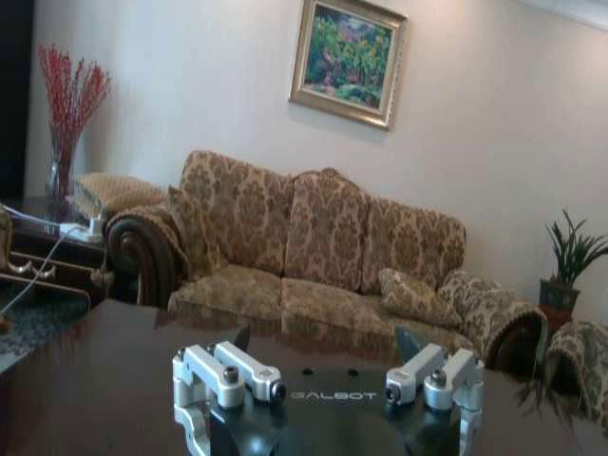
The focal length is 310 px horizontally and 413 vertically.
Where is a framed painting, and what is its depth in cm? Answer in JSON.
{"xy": [348, 59], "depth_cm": 231.6}
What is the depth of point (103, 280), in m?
1.433
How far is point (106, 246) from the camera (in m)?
1.466
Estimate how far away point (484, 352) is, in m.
1.595
